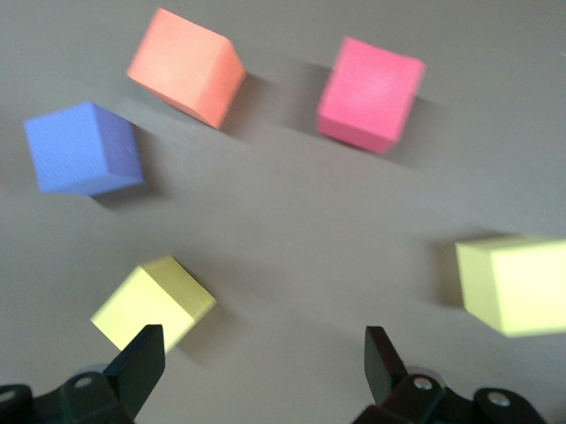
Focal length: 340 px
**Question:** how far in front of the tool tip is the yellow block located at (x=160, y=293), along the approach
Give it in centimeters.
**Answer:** 10.3 cm

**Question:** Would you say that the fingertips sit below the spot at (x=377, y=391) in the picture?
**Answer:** no

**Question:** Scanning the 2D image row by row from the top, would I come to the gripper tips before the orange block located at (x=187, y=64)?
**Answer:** no

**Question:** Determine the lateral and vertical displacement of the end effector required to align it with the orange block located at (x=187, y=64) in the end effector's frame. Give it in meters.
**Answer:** 0.065 m to the left, 0.170 m up

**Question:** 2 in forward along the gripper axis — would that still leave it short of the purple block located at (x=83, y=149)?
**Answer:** yes

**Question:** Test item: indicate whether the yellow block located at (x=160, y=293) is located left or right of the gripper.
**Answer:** left

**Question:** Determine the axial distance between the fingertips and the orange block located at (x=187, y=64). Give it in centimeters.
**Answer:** 11.4 cm

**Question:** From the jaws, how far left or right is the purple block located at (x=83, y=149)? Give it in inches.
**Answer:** 6.0 in to the left

